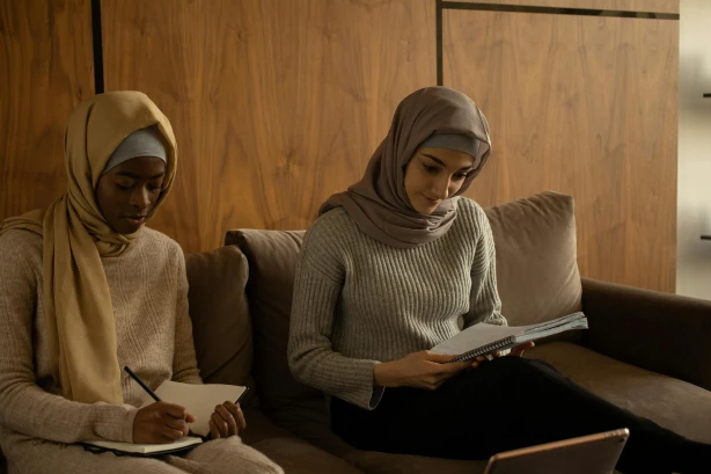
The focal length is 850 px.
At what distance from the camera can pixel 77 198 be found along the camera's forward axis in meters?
1.82

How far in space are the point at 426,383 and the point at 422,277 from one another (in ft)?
1.07

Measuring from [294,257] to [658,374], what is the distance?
43.6 inches

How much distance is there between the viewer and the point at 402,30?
2873 mm

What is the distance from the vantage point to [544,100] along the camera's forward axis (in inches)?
126

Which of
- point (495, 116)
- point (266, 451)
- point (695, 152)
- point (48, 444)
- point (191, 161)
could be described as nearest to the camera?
point (48, 444)

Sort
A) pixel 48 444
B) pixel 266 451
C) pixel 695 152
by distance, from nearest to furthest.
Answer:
pixel 48 444, pixel 266 451, pixel 695 152

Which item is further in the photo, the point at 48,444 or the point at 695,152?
the point at 695,152

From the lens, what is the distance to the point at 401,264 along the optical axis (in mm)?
2107

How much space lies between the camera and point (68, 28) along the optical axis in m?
2.35

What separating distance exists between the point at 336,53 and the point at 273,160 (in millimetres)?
407

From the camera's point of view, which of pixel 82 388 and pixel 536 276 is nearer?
pixel 82 388

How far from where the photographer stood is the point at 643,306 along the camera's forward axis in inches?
103

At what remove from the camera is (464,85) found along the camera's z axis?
9.92 ft

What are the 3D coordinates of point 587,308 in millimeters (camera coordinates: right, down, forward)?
(748, 232, 2780)

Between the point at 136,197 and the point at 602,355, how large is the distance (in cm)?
159

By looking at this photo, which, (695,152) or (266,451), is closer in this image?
(266,451)

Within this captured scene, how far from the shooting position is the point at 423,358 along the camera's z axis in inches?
73.5

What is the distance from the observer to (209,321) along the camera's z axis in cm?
216

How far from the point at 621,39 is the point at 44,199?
7.33ft

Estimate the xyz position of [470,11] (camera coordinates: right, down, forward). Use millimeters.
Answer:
(403, -791, 3009)

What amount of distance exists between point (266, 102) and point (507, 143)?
3.18ft

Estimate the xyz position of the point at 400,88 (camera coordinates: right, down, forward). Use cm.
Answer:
(15, -50, 288)
